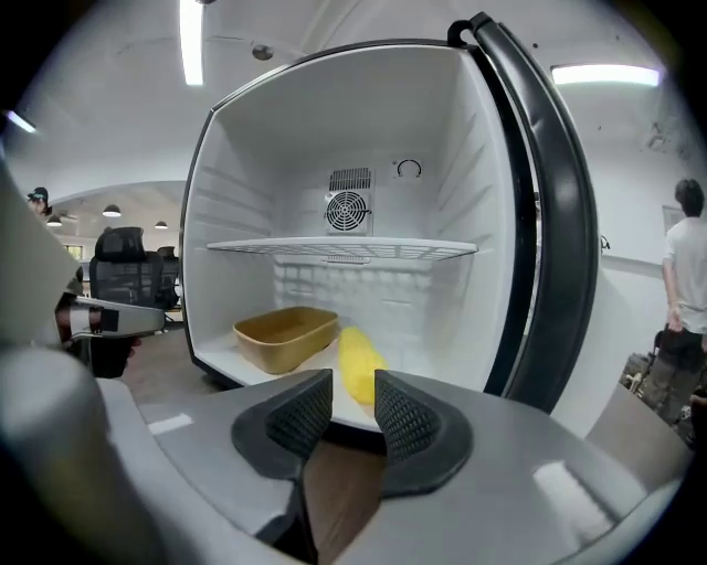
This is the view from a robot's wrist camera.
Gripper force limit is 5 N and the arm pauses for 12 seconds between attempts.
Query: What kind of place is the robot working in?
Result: An indoor room with white walls
Query: Depth to the spot at (295, 164), please. (Unit: centimetres) Number only.
Result: 33
Query: Is the distance from the camera to the spot at (217, 315) greater than the distance to the tray located at (285, 334)?
Result: No.
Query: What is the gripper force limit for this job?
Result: The gripper force limit is 5 N.
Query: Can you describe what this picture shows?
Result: A gripper faces an open, mostly empty fridge holding a tan container and a yellow object, with a person standing off to the right.
Query: Which is further off, the spot at (306, 161) or the spot at (203, 270)?
Result: spot at (306, 161)
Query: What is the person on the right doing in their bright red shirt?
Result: The shirt of the person on the right is white, not red, and they appear to be just standing there.
Query: What distance is there between the spot at (306, 161) and the tray located at (285, 334)? (Unit: centimetres) Number only.
Result: 38
